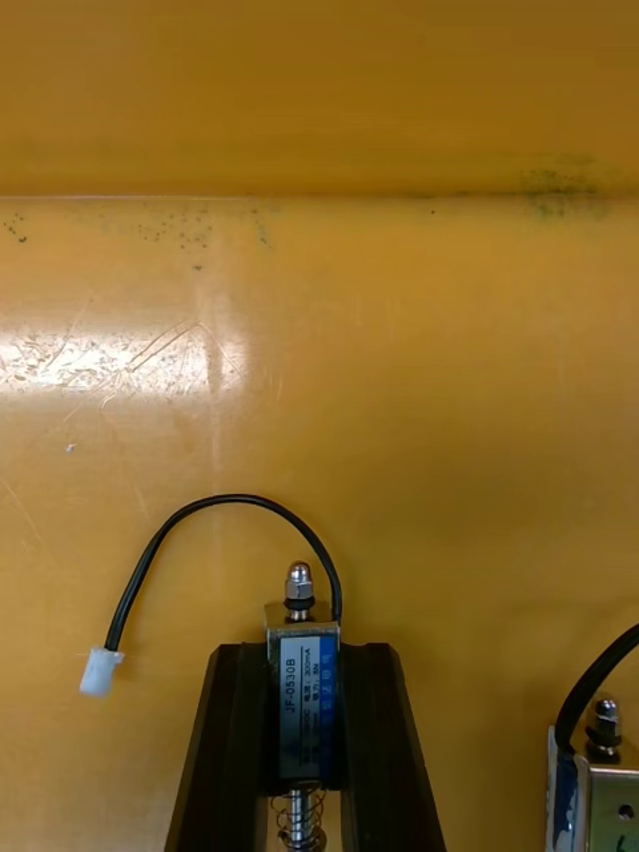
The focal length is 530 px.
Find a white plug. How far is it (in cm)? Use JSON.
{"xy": [100, 668], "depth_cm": 10.7}
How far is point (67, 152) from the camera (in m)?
0.097
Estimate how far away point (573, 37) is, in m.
0.072
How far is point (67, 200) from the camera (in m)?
0.113
